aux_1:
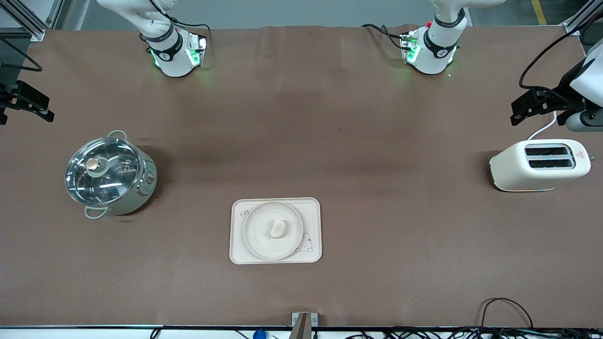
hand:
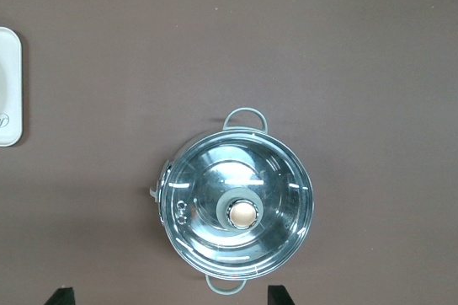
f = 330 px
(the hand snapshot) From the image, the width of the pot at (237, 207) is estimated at 24.2 centimeters.
